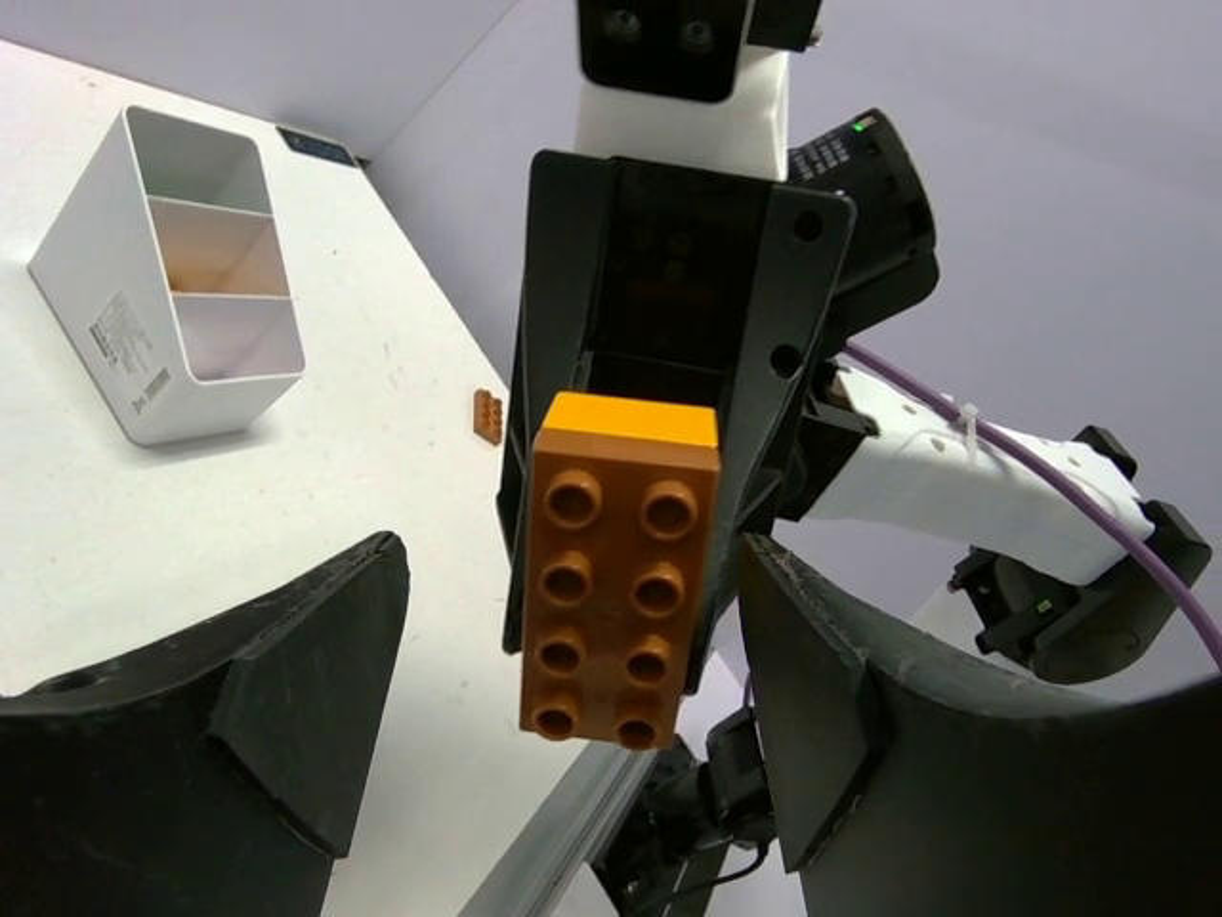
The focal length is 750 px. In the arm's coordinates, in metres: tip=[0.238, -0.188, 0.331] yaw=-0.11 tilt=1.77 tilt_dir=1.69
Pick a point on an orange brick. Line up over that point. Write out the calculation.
Orange brick: at (621, 480)
Going straight down, the gripper lands at: (569, 550)
Offset right in the picture: about -0.012 m (measured in the arm's xy plane; from this camera angle, the point appears right of the landing spot)
Offset up in the picture: about -0.011 m (measured in the arm's xy plane; from this camera angle, the point appears above the landing spot)
Picture right, in the arm's axes = (cos(yaw), sin(yaw)) = (cos(-0.11), sin(-0.11)) = (0.994, -0.110)
Picture up, in the arm's axes = (-sin(yaw), cos(yaw)) = (0.110, 0.994)
Move = offset right * picture right + offset up * picture up = -0.012 * (0.994, -0.110) + (-0.011) * (0.110, 0.994) = (-0.013, -0.010) m
Target = tip + move = (0.238, -0.188) + (-0.013, -0.010) = (0.225, -0.198) m
Distance to move = sqrt((-0.013)^2 + (-0.010)^2) = 0.016 m
Lined up to begin with (within 0.02 m)? 0.016 < 0.02, so yes
